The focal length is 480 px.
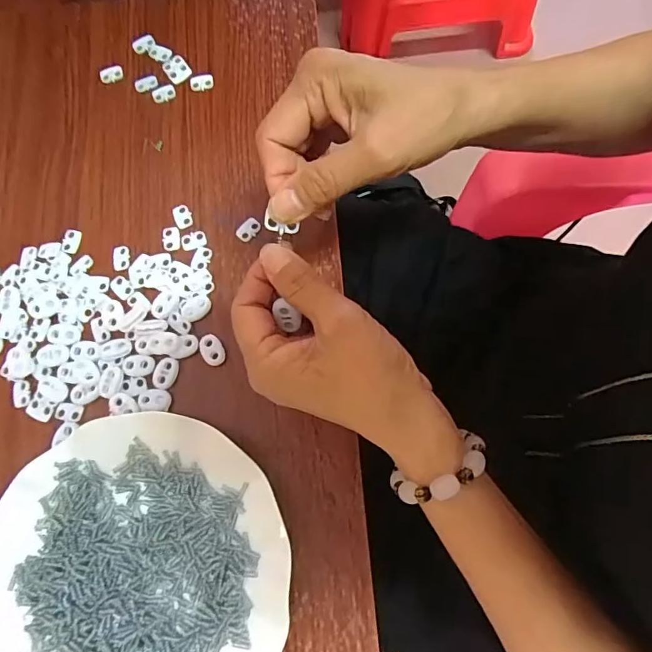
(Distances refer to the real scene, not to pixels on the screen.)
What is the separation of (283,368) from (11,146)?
325 mm

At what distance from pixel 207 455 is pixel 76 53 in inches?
13.85

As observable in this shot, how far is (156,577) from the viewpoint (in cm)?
29.9

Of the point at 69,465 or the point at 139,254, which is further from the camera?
the point at 139,254

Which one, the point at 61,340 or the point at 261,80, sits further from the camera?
the point at 261,80

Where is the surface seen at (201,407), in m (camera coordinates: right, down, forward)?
(-0.088, 0.057, 0.336)

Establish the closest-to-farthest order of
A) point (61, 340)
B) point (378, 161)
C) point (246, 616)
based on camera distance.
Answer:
point (378, 161)
point (246, 616)
point (61, 340)

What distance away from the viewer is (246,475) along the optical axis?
0.302m

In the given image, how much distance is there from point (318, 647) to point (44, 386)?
0.831ft

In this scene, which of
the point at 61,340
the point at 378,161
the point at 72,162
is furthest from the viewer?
the point at 72,162

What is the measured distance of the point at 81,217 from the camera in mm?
371

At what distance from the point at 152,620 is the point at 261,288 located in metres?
0.215

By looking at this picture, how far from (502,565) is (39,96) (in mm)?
476

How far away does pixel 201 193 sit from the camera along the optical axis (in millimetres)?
371

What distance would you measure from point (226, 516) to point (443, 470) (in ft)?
0.493

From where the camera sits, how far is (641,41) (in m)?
0.300

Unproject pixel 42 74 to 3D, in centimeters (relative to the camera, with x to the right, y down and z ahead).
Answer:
(-23.7, -21.1, 39.8)

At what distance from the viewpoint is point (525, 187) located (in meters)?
0.392

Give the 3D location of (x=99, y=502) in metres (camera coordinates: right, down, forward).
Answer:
(-0.148, 0.115, 0.311)

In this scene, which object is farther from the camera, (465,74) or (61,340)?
(61,340)

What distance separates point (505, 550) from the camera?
237 millimetres

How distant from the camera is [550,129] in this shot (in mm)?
287

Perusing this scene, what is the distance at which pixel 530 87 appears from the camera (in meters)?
0.256
